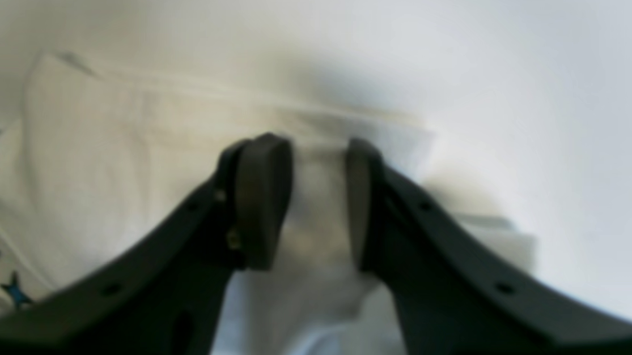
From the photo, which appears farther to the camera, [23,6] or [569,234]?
[23,6]

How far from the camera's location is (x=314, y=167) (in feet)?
0.38

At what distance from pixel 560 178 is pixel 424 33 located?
68 mm

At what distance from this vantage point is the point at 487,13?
10.7 cm

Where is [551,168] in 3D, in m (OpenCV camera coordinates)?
(0.081, -0.003, 0.108)

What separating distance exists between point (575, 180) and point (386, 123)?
0.217ft

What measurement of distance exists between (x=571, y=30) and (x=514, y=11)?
0.74 inches

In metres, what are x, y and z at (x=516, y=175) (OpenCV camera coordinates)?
(0.070, -0.001, 0.110)

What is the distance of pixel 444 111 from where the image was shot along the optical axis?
113mm

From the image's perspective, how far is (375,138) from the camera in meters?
0.12

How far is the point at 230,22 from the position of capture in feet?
0.42

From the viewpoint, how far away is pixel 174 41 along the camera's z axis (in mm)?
133

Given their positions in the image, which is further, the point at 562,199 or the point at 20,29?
the point at 20,29

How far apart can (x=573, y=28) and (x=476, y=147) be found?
0.05 metres

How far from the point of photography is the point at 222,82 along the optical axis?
0.427 feet

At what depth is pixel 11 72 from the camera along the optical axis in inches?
6.12

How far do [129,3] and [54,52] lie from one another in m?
0.05

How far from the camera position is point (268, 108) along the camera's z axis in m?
0.13

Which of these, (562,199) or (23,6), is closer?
(562,199)

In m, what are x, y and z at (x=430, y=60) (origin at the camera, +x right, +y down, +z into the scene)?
(0.041, -0.042, 0.112)

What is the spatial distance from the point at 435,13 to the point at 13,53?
20.2 cm
